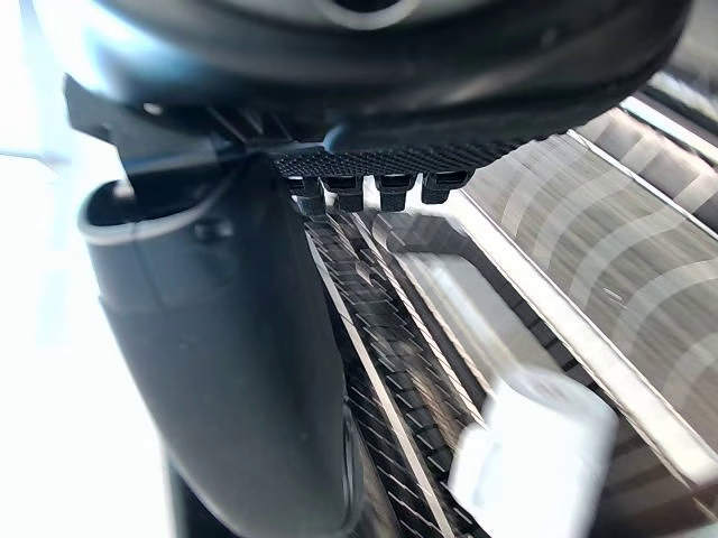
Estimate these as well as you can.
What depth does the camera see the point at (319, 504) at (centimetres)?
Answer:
7.2 centimetres
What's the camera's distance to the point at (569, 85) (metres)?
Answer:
0.047 metres
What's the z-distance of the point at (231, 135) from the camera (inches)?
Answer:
2.0 inches
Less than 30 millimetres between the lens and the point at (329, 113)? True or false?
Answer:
False
